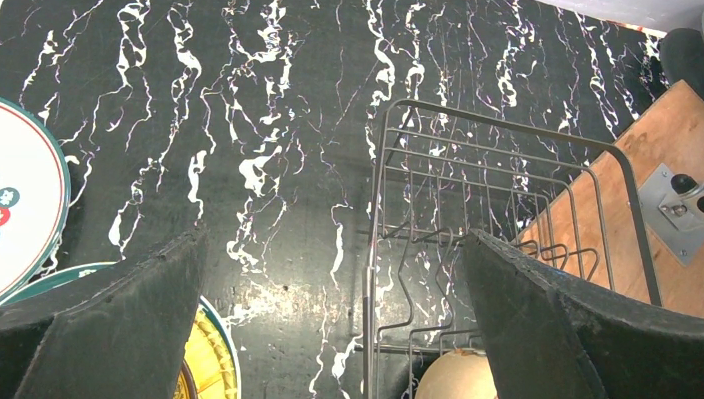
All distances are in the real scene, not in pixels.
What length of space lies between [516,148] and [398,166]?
0.537ft

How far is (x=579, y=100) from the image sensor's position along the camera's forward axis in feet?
1.949

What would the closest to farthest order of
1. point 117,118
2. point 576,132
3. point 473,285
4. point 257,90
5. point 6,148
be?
point 473,285 → point 6,148 → point 117,118 → point 257,90 → point 576,132

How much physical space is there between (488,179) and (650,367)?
0.457 metres

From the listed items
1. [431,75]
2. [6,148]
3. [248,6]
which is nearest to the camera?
[6,148]

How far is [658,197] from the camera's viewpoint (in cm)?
54.9

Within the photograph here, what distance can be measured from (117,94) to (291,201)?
195mm

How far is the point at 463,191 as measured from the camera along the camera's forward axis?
1.591 feet

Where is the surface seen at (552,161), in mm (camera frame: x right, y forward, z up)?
(239, 519, 46)

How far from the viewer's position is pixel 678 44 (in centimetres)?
68.8

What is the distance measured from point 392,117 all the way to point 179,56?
23.6 cm

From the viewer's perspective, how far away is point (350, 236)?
42.7cm

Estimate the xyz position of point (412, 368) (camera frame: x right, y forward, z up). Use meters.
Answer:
(0.055, 0.401, -0.155)

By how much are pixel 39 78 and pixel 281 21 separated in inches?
9.84

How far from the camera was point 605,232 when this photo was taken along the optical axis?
18.95 inches

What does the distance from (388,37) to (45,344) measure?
1.710 ft

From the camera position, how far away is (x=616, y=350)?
6.9cm

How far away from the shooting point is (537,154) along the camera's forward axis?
0.538m

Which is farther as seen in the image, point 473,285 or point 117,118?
point 117,118

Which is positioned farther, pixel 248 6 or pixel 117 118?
pixel 248 6

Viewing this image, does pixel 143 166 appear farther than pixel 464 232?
No

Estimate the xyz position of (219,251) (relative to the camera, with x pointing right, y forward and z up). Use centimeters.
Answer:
(-11.8, 38.4, -4.6)

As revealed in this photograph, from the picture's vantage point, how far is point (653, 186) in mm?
554
